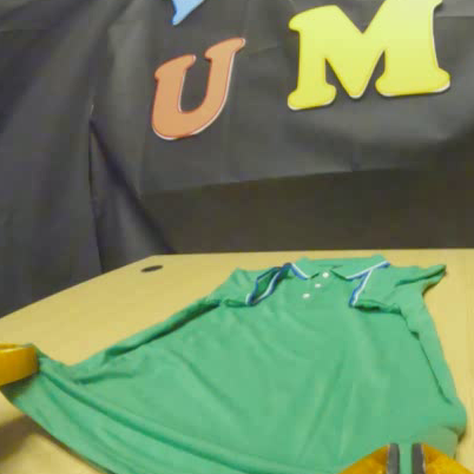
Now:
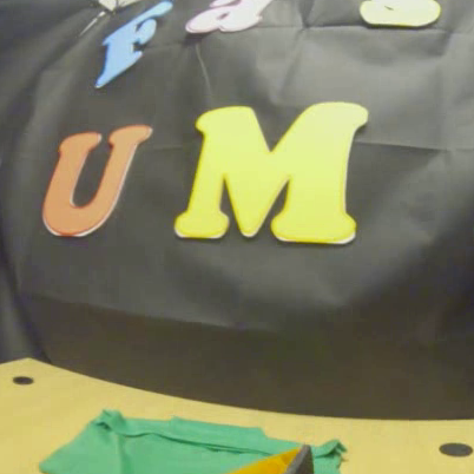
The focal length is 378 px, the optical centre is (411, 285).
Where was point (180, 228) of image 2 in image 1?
[293, 102]
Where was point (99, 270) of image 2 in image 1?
[219, 154]
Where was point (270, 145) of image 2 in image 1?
[361, 29]
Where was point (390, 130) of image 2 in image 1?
[464, 6]
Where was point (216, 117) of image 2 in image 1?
[305, 17]
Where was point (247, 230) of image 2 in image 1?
[354, 93]
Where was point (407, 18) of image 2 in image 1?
out of view
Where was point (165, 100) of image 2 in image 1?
[250, 16]
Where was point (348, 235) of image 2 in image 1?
[444, 84]
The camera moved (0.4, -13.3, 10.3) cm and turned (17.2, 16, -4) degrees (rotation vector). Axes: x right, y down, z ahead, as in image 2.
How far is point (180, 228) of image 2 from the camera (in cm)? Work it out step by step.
Same point in image 1: (293, 102)
Lens distortion: too large to triangulate
Depth by eye: about 61.3 cm
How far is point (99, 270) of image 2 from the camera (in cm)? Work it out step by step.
Same point in image 1: (219, 154)
Lens distortion: too large to triangulate
Depth by eye: about 57.5 cm
